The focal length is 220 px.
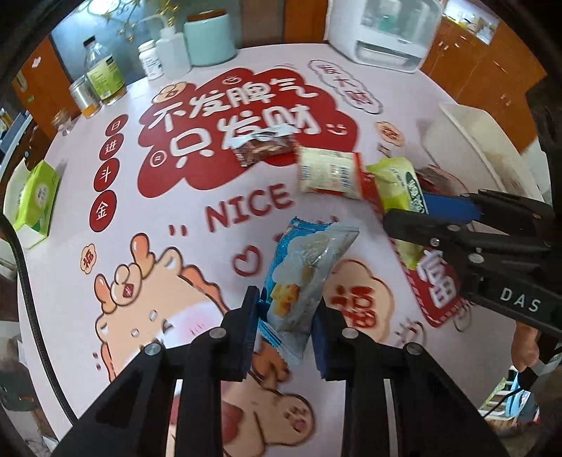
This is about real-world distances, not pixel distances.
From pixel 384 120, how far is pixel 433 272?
0.248 meters

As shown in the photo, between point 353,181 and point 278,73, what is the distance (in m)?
0.284

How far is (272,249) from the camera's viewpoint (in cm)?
20.7

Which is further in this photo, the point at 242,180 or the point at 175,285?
the point at 242,180

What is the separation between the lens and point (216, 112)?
0.277m

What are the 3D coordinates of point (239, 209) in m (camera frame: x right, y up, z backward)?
(-0.041, 0.030, -0.220)

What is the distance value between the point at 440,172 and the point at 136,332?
0.413m

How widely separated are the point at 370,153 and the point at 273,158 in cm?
13.2

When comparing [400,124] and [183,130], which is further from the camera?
[400,124]

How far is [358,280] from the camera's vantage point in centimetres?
19.8

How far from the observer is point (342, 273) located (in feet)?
0.657

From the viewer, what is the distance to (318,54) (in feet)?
1.236

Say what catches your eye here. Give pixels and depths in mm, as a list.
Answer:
- blue packet [306, 278]: 92 mm

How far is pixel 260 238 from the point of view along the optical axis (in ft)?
0.689

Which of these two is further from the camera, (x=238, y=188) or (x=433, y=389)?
(x=238, y=188)

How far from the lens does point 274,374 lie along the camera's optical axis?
0.544ft

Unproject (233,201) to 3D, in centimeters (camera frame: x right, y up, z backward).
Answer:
(-4.9, 3.8, -22.3)

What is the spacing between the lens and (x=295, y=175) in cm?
23.7
